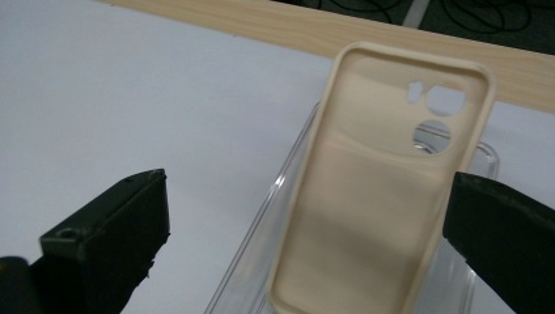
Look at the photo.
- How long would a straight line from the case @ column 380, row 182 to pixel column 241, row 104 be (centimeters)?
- About 15.9 cm
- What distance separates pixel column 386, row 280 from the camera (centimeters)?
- About 16.7 cm
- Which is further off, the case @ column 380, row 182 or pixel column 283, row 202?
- Pixel column 283, row 202
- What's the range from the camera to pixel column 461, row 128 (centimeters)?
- About 14.8 cm
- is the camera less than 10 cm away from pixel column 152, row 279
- No
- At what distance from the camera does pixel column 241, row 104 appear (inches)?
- About 10.8 in
